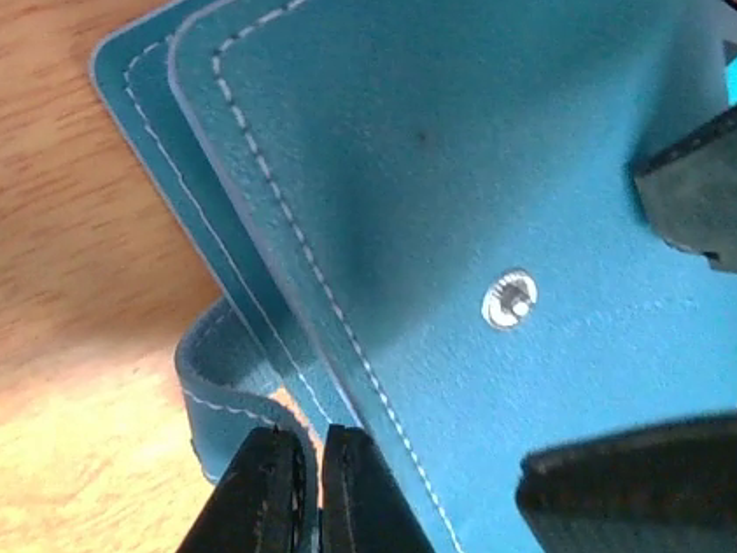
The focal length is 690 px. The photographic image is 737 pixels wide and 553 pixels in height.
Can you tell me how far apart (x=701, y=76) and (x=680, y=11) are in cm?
1.1

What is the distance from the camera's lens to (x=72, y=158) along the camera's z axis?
90 millimetres

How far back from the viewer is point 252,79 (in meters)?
0.07

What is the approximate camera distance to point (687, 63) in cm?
9.4

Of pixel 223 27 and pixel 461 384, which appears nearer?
pixel 223 27

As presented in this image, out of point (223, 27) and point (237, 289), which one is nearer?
point (223, 27)

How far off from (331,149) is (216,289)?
4.3 cm

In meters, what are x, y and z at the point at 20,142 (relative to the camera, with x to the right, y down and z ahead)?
(-0.047, -0.018, 0.087)

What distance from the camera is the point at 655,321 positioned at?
11.0 cm

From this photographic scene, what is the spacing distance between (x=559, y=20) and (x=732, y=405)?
0.08 m

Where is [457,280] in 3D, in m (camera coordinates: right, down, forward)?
(0.011, 0.000, 0.088)

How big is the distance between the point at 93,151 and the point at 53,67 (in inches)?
0.49

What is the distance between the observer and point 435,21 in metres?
0.07

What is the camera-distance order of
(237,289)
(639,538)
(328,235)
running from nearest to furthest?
(639,538) < (328,235) < (237,289)

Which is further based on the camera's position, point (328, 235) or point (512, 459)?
point (512, 459)

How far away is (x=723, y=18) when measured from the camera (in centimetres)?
11.3

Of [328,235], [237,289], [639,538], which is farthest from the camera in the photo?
[237,289]

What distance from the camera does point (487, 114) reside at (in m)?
0.08

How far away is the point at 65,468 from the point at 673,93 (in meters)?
0.11

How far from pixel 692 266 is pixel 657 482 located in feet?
0.21

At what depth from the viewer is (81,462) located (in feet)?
0.37

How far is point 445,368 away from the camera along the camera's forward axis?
0.09 metres

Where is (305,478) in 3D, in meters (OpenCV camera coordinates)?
(-0.008, 0.025, 0.088)
